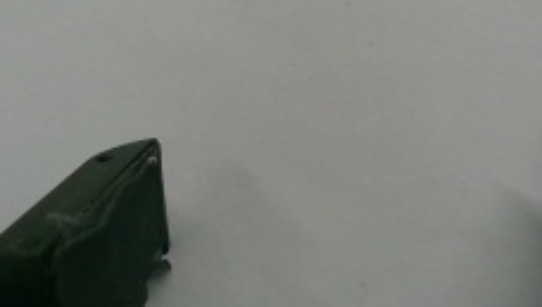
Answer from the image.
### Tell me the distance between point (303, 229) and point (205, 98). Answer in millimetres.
39

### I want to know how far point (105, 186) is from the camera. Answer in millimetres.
74

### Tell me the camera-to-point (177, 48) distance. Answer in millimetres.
130

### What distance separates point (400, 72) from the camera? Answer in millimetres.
124

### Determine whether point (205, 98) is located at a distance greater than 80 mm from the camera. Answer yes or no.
yes

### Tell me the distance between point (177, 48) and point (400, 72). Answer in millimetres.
55

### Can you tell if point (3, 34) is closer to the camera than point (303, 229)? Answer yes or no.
no

